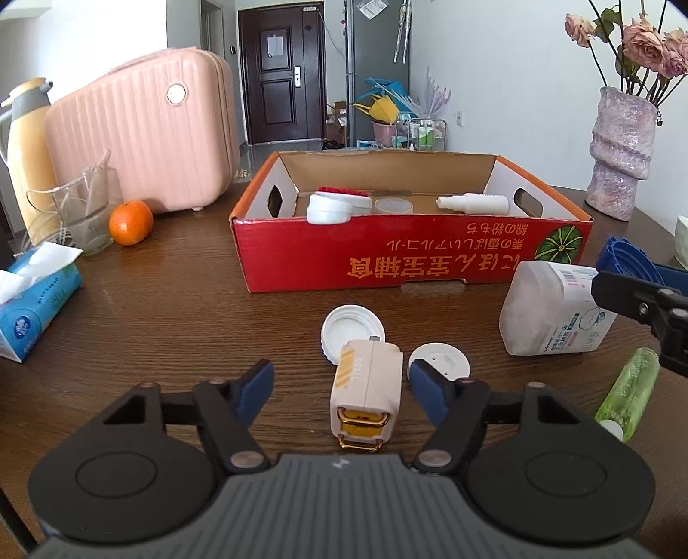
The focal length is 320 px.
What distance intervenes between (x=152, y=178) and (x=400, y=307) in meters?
0.372

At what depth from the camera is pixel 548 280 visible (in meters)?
0.170

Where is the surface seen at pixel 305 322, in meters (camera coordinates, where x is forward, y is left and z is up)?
(0.241, 0.028, -0.027)

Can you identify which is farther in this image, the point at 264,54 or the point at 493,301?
the point at 264,54

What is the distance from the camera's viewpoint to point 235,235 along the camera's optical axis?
0.233 metres

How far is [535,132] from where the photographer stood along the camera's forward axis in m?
0.926

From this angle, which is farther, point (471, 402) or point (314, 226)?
point (314, 226)

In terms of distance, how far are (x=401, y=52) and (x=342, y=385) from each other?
301.2 centimetres

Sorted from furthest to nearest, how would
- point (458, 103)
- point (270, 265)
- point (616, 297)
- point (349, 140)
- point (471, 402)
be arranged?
point (349, 140), point (458, 103), point (270, 265), point (616, 297), point (471, 402)

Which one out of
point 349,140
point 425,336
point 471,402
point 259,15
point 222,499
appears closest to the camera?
point 222,499

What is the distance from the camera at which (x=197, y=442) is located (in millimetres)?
157

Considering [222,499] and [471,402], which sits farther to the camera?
[471,402]

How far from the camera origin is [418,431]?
16.6cm

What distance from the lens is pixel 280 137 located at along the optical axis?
4226 mm

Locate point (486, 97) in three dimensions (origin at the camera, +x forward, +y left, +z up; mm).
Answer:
(1214, -682, 892)

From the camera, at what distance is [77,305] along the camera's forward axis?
26.0 cm

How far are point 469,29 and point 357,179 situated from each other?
155.2 centimetres

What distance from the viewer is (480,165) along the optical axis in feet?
1.374

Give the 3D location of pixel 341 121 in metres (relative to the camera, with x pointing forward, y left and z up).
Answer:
(3.369, 0.006, 1.898)

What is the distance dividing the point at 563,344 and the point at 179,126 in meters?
0.465

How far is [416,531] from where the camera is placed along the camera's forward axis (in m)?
0.039

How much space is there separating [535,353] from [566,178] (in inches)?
36.74

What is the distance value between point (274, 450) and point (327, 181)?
0.363m
